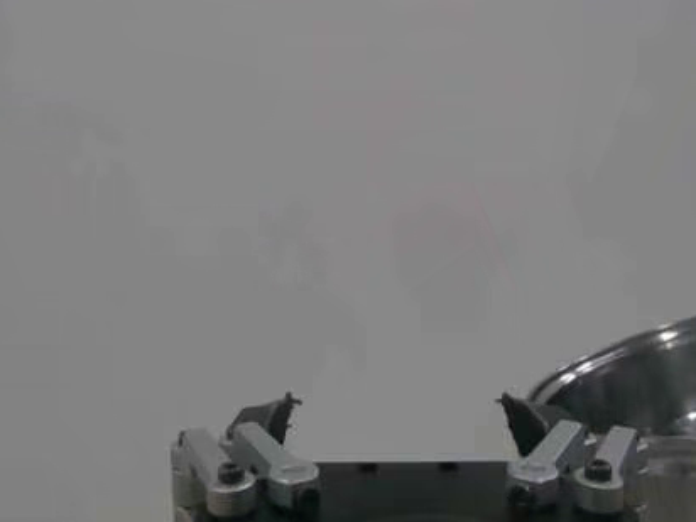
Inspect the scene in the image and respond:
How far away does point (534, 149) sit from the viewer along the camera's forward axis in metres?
0.646

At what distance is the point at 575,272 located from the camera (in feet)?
2.137

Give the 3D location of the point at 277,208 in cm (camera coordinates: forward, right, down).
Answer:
(60.3, -7.5, -5.6)

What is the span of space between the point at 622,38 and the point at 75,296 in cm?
68.5

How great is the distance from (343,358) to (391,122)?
26.6cm

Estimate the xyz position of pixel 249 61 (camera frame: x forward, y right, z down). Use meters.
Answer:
(0.595, -0.104, -0.209)

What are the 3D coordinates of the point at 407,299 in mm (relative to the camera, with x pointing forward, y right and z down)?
(623, 68, 44)

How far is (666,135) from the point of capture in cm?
67.0

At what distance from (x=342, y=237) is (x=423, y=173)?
117 millimetres

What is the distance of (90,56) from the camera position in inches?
22.60

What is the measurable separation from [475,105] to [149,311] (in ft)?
1.389

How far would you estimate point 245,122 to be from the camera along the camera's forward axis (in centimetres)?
59.7

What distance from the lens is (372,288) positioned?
2.025ft

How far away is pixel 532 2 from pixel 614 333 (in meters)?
0.400

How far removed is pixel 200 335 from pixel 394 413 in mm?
232

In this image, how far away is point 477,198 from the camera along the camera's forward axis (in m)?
0.636

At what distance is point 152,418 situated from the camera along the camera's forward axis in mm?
588

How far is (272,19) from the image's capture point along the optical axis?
598mm
